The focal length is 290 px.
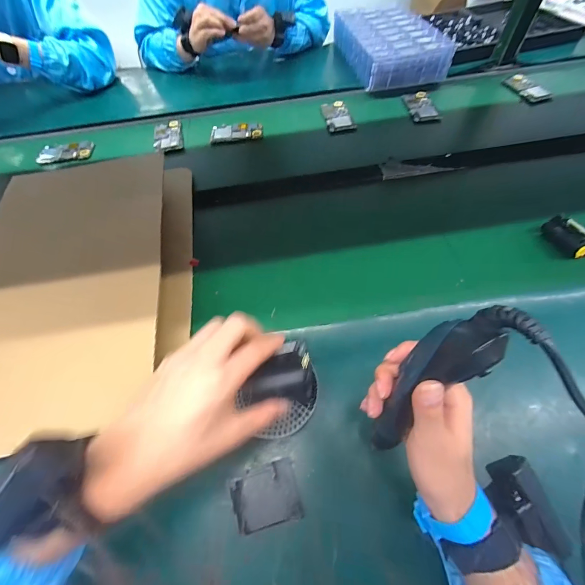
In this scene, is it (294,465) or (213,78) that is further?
(213,78)

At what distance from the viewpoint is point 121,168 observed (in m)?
0.60

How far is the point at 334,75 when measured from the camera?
0.98m

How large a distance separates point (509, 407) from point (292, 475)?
10.96 inches

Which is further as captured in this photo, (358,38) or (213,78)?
(213,78)

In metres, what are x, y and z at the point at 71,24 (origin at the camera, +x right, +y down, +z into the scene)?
(-0.581, -0.705, 0.765)

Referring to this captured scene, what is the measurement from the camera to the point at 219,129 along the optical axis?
69.8 cm

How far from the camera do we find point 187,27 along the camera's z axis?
763mm

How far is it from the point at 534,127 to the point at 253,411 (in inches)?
43.80

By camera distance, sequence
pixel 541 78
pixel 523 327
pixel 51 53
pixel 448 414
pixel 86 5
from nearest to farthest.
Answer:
pixel 523 327 → pixel 448 414 → pixel 51 53 → pixel 541 78 → pixel 86 5

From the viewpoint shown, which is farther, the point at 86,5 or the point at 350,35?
the point at 86,5

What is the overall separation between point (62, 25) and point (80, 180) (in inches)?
21.88

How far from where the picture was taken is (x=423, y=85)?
76.2 centimetres

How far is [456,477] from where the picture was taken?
23.2 cm

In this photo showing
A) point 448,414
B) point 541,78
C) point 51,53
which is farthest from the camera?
point 541,78

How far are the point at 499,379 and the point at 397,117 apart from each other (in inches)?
24.38

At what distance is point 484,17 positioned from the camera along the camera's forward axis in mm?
906

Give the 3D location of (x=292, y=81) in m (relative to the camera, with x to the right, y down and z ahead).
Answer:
(0.001, -0.731, 1.006)

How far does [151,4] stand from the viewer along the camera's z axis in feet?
2.70

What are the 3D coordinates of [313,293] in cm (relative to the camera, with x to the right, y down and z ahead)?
(3.5, 0.2, 48.4)

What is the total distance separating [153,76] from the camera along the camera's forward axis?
911 mm

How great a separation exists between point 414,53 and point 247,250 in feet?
2.10

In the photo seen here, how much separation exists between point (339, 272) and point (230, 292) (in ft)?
0.59
